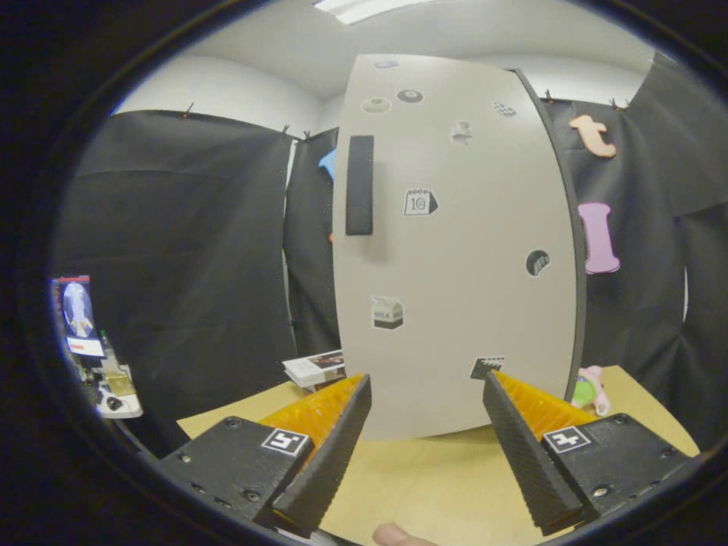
Between the spot at (x=273, y=393) and the spot at (x=248, y=291), the one closer to the camera is the spot at (x=273, y=393).
The depth at the spot at (x=332, y=134) is 124.9 cm.
Relative to the camera, the spot at (x=328, y=323) sits at a depth of 111.4 cm.
The range offset of the spot at (x=232, y=197) beyond the spot at (x=619, y=329) is 48.4 cm.
Along the camera's viewing axis, the spot at (x=309, y=210) is 121.0 cm out.
The real-world distance between the spot at (x=328, y=323) and the spot at (x=309, y=210) is approximately 63.5 cm.
